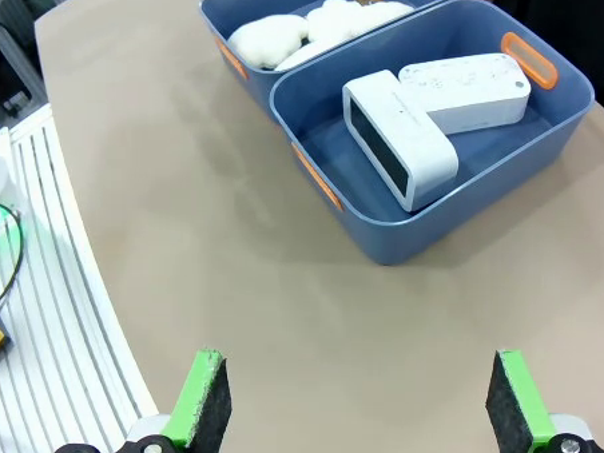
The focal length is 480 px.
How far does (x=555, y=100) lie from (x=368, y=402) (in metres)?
0.36

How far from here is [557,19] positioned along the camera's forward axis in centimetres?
56.3

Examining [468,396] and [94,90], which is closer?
[468,396]

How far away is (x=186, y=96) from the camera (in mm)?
598

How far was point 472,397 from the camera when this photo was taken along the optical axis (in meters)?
0.38

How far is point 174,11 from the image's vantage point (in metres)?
0.70

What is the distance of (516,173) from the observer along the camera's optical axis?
0.42 metres

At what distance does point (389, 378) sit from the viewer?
0.40 metres

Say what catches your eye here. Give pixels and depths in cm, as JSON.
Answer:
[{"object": "basket", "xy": [354, 219], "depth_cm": 39.0}]

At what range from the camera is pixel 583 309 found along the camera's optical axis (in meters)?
0.39

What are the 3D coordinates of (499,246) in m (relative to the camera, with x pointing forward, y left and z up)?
(0.438, -0.188, -0.019)

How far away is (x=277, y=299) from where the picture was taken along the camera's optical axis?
1.470ft

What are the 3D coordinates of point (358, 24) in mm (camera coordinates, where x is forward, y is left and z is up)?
(539, -64, 239)

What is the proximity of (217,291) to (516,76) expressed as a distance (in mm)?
378

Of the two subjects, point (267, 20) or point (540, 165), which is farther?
point (267, 20)

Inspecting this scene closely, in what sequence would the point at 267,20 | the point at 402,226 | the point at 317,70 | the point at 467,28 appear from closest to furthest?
the point at 402,226
the point at 317,70
the point at 467,28
the point at 267,20

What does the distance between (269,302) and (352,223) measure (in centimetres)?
11.1

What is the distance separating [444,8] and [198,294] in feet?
1.31
